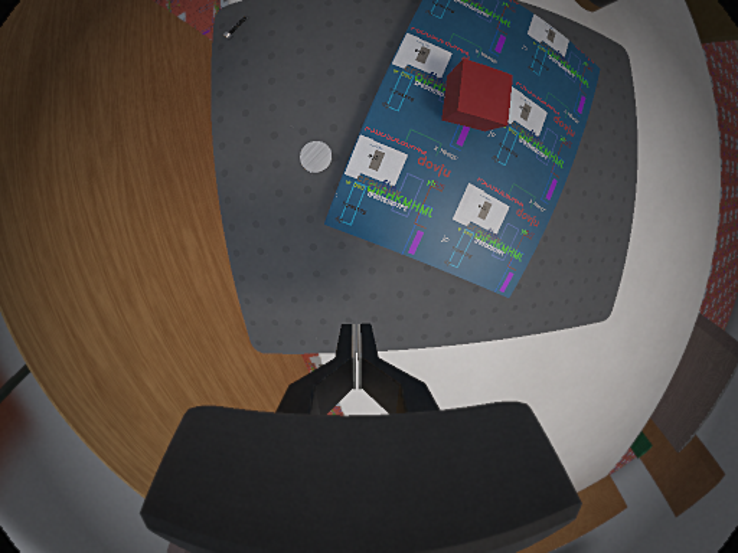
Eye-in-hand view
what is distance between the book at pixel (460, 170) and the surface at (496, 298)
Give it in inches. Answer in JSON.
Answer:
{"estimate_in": 4.5}
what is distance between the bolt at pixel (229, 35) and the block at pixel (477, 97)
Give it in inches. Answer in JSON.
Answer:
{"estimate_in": 7.0}
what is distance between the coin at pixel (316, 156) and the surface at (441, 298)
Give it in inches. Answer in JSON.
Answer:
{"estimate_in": 5.6}
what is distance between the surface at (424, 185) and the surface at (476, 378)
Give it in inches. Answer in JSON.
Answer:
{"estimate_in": 7.6}
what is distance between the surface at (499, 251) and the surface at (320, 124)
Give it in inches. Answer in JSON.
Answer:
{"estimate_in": 6.0}
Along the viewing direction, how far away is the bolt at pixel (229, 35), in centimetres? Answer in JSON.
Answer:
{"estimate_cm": 12.7}
